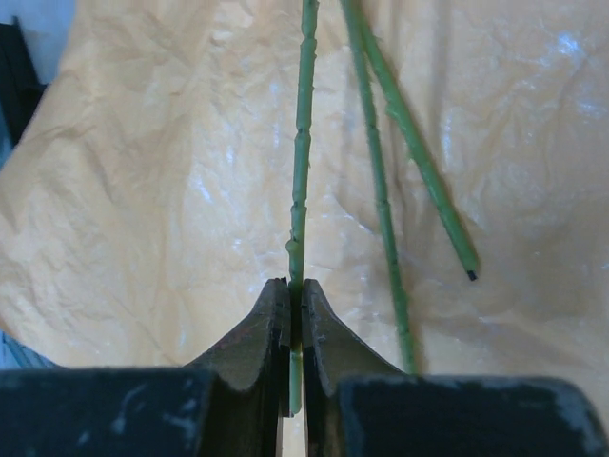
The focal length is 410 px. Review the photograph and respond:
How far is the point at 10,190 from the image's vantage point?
1.054ft

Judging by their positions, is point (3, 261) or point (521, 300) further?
point (3, 261)

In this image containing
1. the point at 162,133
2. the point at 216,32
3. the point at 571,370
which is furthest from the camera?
the point at 162,133

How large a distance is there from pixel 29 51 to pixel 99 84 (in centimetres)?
22.0

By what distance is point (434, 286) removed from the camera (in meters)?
0.144

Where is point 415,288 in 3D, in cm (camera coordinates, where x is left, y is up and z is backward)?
(-4.0, -2.2, -14.9)

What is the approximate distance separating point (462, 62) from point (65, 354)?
330mm

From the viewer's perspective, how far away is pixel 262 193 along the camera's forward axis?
0.195 meters

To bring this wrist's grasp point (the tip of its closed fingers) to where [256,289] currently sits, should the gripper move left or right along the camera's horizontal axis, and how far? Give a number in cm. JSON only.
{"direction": "left", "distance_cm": 2.1}

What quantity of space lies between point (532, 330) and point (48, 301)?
1.064 ft

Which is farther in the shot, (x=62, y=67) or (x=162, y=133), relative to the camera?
(x=62, y=67)

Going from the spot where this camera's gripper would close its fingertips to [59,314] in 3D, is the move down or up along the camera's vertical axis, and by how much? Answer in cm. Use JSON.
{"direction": "down", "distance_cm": 4.4}

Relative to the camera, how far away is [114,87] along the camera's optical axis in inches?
10.55

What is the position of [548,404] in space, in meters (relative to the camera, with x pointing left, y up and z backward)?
(-0.019, -0.014, -0.031)

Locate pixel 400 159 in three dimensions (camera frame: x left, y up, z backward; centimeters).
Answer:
(-3.4, 2.5, -14.7)

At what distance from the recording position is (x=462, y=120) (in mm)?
130

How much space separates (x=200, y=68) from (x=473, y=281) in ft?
0.553

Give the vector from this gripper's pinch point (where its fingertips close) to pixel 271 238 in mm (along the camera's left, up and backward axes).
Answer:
(13, 17, -47)

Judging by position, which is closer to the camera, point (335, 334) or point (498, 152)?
point (335, 334)

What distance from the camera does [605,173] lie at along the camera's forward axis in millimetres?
107

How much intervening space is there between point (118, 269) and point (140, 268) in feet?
0.081

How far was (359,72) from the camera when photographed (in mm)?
153

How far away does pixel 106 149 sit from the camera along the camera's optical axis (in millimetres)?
275

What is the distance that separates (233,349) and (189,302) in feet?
0.565

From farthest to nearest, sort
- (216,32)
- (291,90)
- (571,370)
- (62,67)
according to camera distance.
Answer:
(62,67) → (216,32) → (291,90) → (571,370)

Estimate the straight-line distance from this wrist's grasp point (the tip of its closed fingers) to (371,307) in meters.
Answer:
0.034

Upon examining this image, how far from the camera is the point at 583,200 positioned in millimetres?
111
